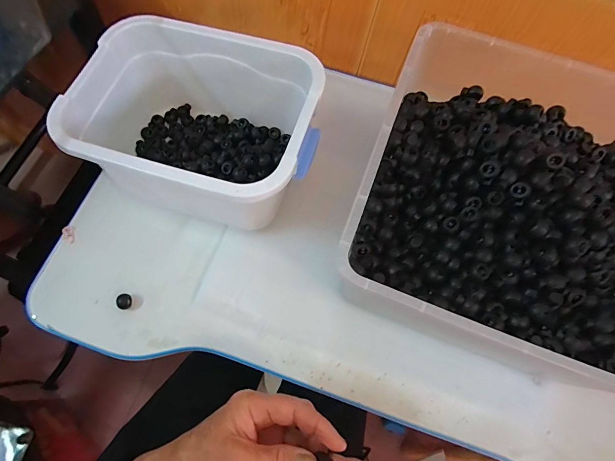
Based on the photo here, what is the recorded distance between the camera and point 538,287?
0.313m

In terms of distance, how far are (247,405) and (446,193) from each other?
0.262 meters

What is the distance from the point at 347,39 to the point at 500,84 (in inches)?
8.33

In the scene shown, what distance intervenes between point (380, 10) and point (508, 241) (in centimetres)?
33.2

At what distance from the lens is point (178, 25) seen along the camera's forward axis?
16.30 inches

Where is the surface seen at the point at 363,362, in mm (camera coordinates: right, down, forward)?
(60, 148, 397)

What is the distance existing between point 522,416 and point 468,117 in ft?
1.036

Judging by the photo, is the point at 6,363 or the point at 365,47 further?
the point at 6,363

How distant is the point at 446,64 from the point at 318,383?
0.376m

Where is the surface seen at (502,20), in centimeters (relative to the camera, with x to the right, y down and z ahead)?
(22.0, -23.9, 45.5)

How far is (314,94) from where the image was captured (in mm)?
369

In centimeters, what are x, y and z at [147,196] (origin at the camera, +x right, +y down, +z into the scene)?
(-20.6, -4.3, 44.2)

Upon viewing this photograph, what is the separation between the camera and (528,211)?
1.094 ft

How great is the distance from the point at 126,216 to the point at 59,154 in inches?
39.48

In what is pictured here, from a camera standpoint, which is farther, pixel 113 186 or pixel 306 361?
pixel 113 186

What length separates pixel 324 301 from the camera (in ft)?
1.368

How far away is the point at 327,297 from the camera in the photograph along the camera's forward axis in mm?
419

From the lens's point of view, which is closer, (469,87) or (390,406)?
(390,406)

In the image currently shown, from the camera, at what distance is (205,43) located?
0.417 m

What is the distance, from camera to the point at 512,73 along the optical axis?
0.411 meters

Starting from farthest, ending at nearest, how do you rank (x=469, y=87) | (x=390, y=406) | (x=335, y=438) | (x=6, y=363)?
(x=6, y=363)
(x=469, y=87)
(x=390, y=406)
(x=335, y=438)

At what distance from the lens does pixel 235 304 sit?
0.400 metres

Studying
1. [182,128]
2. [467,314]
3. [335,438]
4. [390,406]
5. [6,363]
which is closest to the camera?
[335,438]
